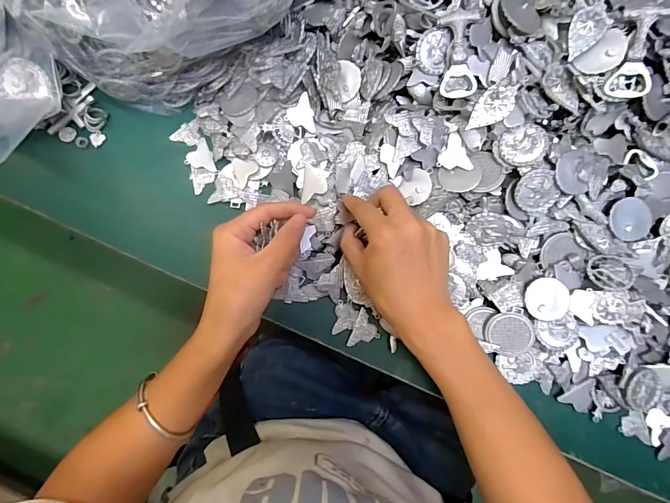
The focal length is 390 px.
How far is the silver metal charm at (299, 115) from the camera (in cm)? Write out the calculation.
Endpoints: (302, 93), (315, 133)
True span ~ 4.0 cm
Span in pixels = sqrt((315 - 302)**2 + (133 - 93)**2) = 42 px
Depth = focal length * true span / span in pixels = 390 * 4.0 / 42 = 37.1 cm
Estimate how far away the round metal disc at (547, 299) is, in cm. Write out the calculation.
Endpoints: (524, 299), (570, 299)
True span ~ 4.1 cm
Span in pixels = 570 - 524 = 46 px
Depth = focal length * true span / span in pixels = 390 * 4.1 / 46 = 34.8 cm
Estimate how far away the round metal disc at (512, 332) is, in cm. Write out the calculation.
Endpoints: (483, 334), (534, 334)
True span ~ 4.6 cm
Span in pixels = 534 - 483 = 51 px
Depth = focal length * true span / span in pixels = 390 * 4.6 / 51 = 35.2 cm
